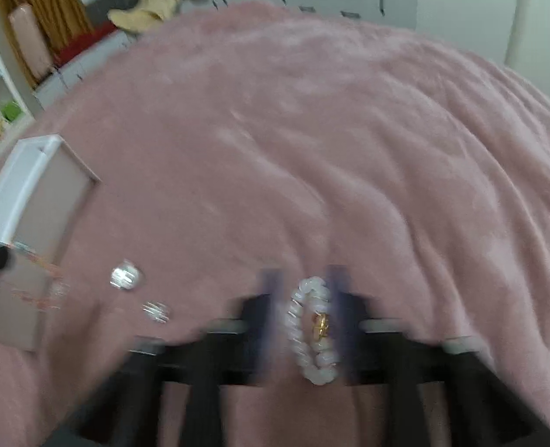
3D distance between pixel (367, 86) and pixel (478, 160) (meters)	0.174
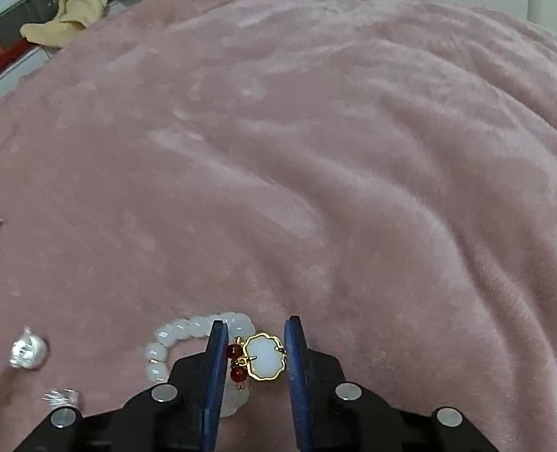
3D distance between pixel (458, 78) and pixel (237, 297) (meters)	0.231
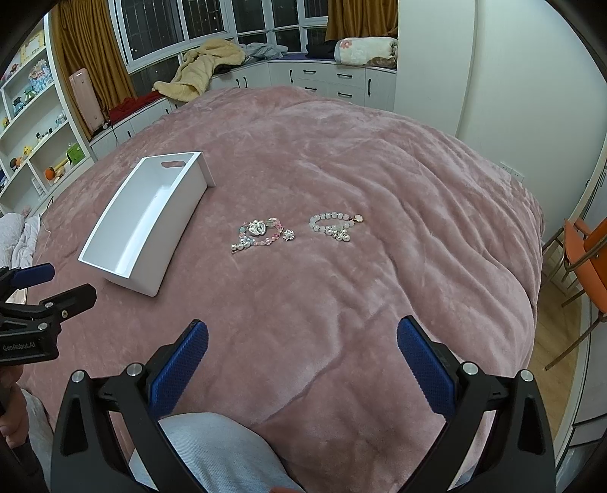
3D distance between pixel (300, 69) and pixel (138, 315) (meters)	2.104
